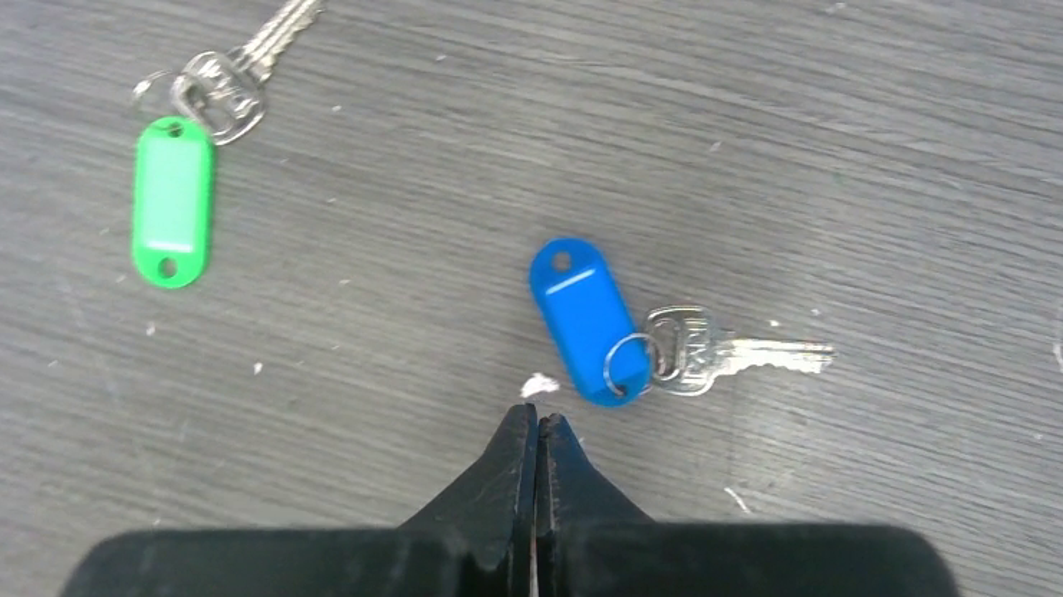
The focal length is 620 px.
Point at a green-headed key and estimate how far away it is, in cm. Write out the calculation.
Location: (174, 151)
Edge pixels: (167, 287), (177, 117)
Size in pixels = √((177 − 167)² + (287 − 117)²) = 170 px
True size ≈ 4.9 cm
Distance = focal length × true size ÷ size in pixels = 620 × 4.9 ÷ 170 = 17.9 cm
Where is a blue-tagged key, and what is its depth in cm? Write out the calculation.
Location: (601, 348)
Edge pixels: (550, 242), (628, 401)
Size in pixels = √((628 − 550)² + (401 − 242)²) = 177 px
True size ≈ 4.9 cm
Distance = focal length × true size ÷ size in pixels = 620 × 4.9 ÷ 177 = 17.2 cm
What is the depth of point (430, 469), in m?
0.181
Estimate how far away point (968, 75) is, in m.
0.164
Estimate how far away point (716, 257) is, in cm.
17.2
